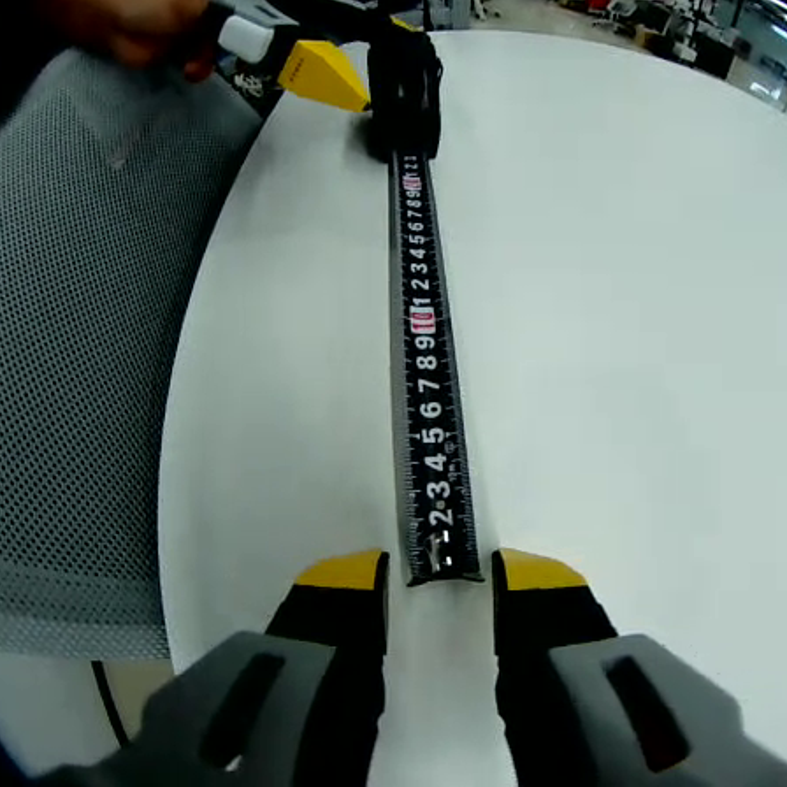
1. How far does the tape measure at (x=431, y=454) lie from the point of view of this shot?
13.4 centimeters.
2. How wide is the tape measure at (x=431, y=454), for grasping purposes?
About 2.5 centimeters.
